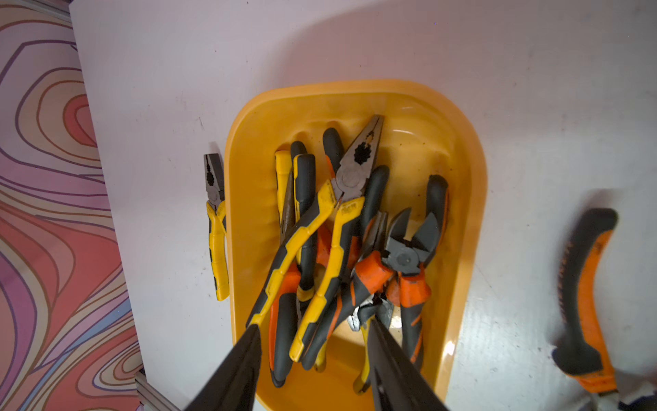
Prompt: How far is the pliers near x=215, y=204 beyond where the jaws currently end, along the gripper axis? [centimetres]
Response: 18.6 cm

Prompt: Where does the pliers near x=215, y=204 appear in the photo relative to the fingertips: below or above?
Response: above

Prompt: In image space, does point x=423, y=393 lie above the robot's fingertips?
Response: no

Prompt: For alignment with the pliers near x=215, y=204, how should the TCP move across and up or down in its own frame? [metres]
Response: left by 0.129 m and down by 0.036 m

